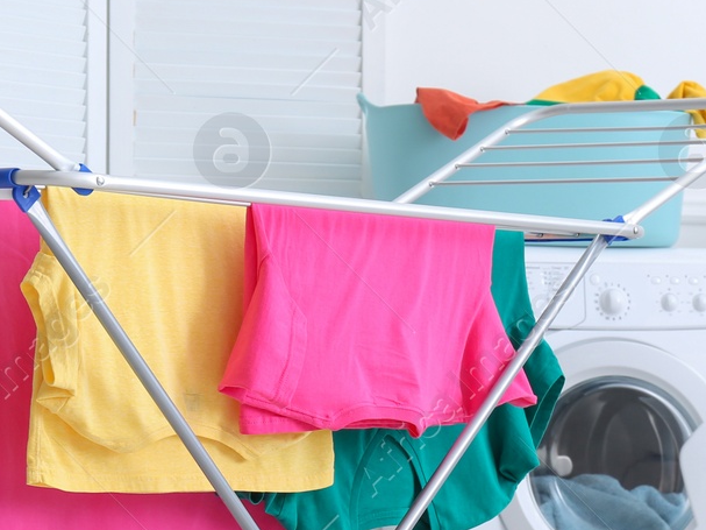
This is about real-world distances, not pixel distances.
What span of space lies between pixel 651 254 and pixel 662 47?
710 mm

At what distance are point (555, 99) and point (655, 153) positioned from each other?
251 millimetres

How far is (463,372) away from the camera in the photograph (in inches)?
76.0

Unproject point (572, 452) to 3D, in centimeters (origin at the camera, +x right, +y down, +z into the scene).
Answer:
(41, 35, 307)

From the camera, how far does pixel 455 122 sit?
313 centimetres

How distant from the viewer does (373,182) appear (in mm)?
3308

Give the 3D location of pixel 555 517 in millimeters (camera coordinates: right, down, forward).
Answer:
(376, 469, 3034)

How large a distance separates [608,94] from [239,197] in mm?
1615

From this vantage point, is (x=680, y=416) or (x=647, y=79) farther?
(x=647, y=79)

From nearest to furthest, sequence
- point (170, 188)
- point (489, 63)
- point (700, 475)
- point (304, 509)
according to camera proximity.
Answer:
1. point (170, 188)
2. point (304, 509)
3. point (700, 475)
4. point (489, 63)

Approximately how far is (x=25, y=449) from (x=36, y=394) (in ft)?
0.34

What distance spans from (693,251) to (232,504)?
66.2 inches

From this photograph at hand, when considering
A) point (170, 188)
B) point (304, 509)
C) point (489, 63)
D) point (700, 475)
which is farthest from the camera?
point (489, 63)

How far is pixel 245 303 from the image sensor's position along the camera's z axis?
174 centimetres

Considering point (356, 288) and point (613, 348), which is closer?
point (356, 288)

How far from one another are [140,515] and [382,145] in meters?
1.58

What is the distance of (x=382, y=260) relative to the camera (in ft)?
5.99

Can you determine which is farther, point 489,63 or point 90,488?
point 489,63

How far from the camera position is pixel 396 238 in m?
1.84

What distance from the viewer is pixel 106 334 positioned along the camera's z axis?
1655mm

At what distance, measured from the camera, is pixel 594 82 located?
3095 millimetres

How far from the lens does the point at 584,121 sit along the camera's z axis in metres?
3.14

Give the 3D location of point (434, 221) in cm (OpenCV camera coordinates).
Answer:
(9, -5, 187)
